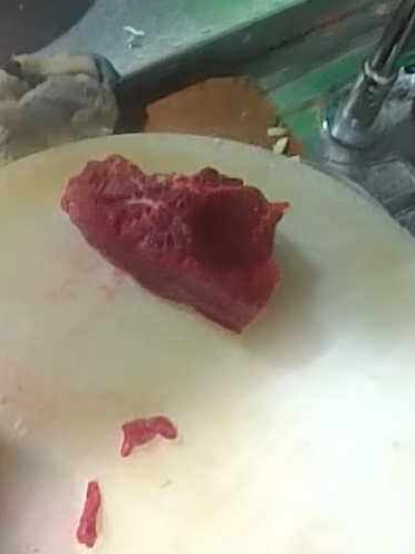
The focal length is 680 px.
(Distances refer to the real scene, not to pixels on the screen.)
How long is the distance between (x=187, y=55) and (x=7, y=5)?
0.15m

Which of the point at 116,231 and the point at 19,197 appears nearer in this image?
the point at 116,231

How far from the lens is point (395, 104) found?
551 millimetres

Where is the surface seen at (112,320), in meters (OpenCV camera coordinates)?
(-0.059, 0.026, 0.416)

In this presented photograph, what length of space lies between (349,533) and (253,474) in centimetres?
5.8

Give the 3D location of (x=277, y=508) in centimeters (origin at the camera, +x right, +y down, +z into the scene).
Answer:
(3.7, 12.5, 37.9)

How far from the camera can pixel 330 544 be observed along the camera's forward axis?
14.66 inches

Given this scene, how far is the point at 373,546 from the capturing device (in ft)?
1.22

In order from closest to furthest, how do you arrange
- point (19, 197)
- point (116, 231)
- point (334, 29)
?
point (116, 231), point (19, 197), point (334, 29)

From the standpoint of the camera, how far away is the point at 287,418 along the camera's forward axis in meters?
0.40

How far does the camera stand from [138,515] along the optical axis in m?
0.38

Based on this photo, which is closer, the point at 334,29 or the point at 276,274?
the point at 276,274

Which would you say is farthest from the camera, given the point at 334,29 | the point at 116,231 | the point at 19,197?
the point at 334,29

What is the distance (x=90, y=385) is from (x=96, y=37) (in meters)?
0.27

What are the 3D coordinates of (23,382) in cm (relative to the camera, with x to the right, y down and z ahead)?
(-10.8, 6.2, 40.0)

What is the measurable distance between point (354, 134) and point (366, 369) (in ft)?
0.73

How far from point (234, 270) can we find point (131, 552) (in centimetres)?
16.0

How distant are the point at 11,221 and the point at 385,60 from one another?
0.907ft

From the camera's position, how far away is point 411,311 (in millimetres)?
413

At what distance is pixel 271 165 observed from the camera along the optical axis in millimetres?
445

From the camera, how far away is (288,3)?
1.729ft

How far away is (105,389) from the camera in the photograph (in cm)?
40.0
